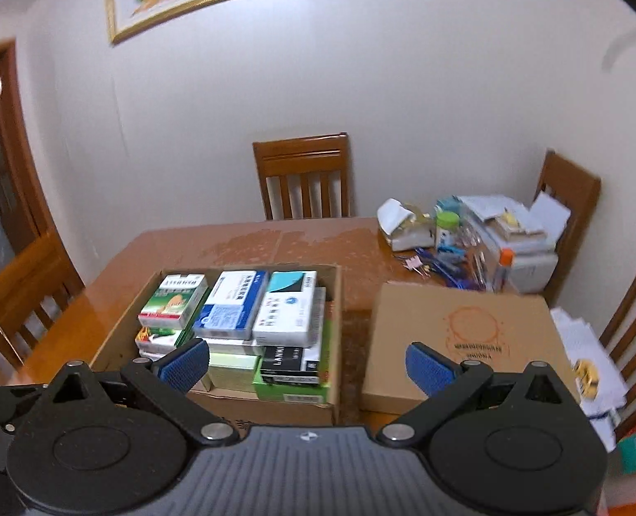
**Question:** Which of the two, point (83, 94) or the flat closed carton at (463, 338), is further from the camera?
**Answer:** point (83, 94)

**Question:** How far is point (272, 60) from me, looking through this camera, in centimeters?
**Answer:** 106.4 cm

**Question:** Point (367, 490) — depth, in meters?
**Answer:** 0.039 m

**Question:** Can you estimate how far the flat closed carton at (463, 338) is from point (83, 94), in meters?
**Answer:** 1.956 m

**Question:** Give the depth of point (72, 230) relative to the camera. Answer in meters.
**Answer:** 1.624 m

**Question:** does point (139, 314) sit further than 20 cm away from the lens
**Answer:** yes

